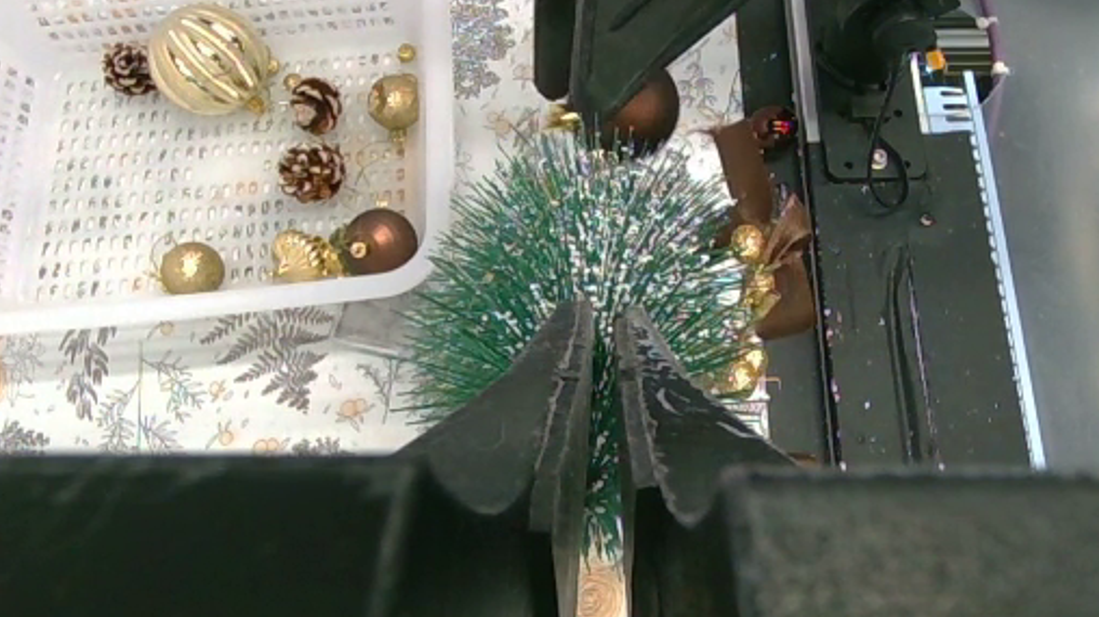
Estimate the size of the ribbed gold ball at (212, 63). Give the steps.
Actual span ≈ 7.6 cm
Edge pixels: (212, 3), (212, 115)
Apparent span = 115 - 3 = 112 px
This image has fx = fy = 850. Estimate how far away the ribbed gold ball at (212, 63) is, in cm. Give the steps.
Depth = focal length × actual span / apparent span = 850 × 7.6 / 112 = 57.7 cm
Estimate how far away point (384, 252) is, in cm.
53.1
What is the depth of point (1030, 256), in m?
0.574
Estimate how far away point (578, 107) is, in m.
0.302
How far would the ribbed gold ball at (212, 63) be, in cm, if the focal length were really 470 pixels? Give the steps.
Depth = focal length × actual span / apparent span = 470 × 7.6 / 112 = 31.9 cm
